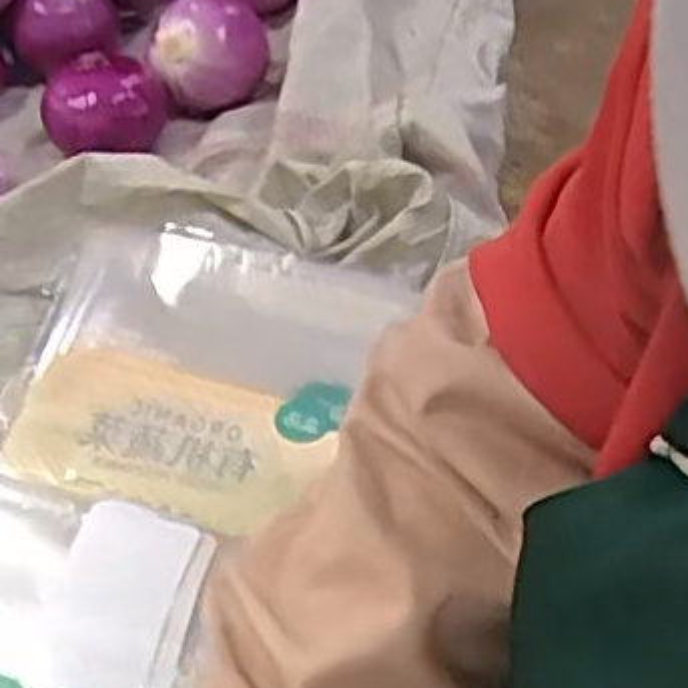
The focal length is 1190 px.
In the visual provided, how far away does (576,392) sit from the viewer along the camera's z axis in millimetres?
361

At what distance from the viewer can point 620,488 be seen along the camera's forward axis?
33.1cm

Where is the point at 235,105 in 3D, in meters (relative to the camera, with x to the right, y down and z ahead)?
(-0.077, -0.169, 0.838)

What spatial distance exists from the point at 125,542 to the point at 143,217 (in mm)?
211

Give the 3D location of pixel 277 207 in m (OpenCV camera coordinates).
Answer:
(-0.040, -0.082, 0.717)

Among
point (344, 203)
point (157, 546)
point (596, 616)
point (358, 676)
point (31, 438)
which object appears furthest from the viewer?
point (344, 203)

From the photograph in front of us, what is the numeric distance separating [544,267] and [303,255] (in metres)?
0.336

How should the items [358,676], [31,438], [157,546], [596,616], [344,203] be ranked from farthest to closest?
1. [344,203]
2. [31,438]
3. [157,546]
4. [358,676]
5. [596,616]

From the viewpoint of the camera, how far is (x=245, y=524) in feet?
2.031

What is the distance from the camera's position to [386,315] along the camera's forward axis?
0.689 metres

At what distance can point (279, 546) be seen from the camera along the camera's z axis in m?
0.440

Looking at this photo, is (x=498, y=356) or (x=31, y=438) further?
(x=31, y=438)

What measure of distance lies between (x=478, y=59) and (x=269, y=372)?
26.7 cm

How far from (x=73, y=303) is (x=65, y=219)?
0.054 metres

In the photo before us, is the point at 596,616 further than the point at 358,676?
No

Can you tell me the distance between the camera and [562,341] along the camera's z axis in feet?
1.196

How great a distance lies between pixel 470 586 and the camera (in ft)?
1.281

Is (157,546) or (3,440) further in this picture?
(3,440)

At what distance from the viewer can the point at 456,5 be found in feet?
2.735

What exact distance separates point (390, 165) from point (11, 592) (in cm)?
31.4

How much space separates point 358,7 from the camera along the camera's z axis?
0.793 meters

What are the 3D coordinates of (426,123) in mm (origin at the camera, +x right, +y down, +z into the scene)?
(50, -133, 717)
